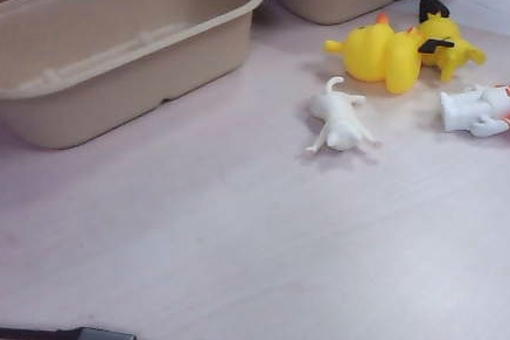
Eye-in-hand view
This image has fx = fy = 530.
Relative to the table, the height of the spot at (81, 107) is 1.1 inches.
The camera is 7.6 inches above the table.
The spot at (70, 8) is 1.4 inches above the table.
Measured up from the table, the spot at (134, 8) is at 0.9 inches.
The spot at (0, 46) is 1.1 inches above the table.
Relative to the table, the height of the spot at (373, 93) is 0.0 inches.
